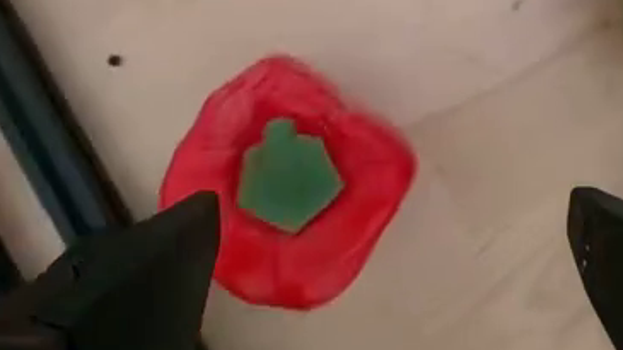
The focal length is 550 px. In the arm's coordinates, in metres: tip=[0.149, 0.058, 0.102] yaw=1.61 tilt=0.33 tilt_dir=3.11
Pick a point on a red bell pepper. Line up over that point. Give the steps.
Red bell pepper: at (287, 200)
Going straight down, the gripper lands at: (376, 179)
Gap right in the image ≈ -0.024 m
Gap up in the image ≈ -0.005 m
Image right, in the arm's axes = (cos(yaw), sin(yaw)) = (cos(1.61), sin(1.61)) = (-0.039, 0.999)
Image up, in the arm's axes = (-sin(yaw), cos(yaw)) = (-0.999, -0.039)
Move = gap right × image right + gap up × image up = -0.024 × (-0.039, 0.999) + (-0.005) × (-0.999, -0.039) = (0.006, -0.024) m
New position = tip + move = (0.149, 0.058) + (0.006, -0.024) = (0.155, 0.034) m
Length of the move = √(0.006² + (-0.024)²) = 0.025 m
Lined up to begin with (within 0.02 m)? 0.025 ≥ 0.02, so no
